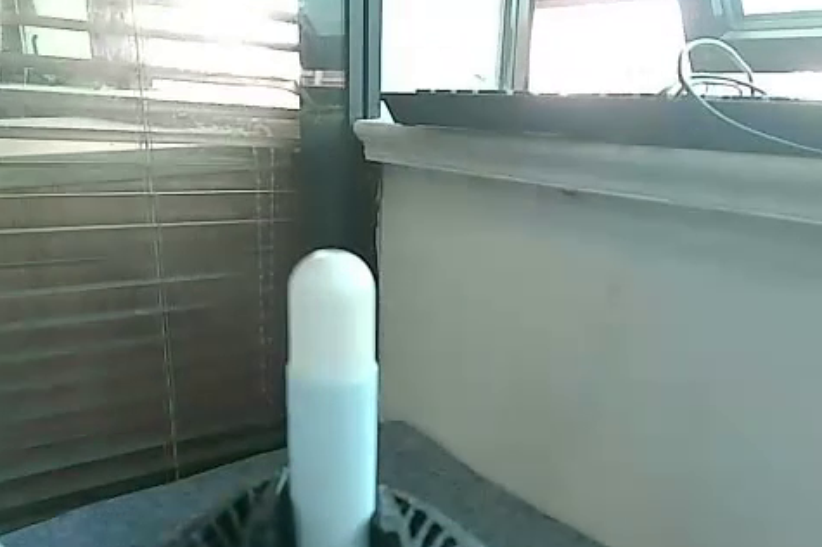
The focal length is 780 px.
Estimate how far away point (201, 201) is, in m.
0.619
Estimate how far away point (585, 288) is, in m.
0.503
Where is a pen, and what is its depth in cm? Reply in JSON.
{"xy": [331, 388], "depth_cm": 11.2}
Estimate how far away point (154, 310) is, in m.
0.623
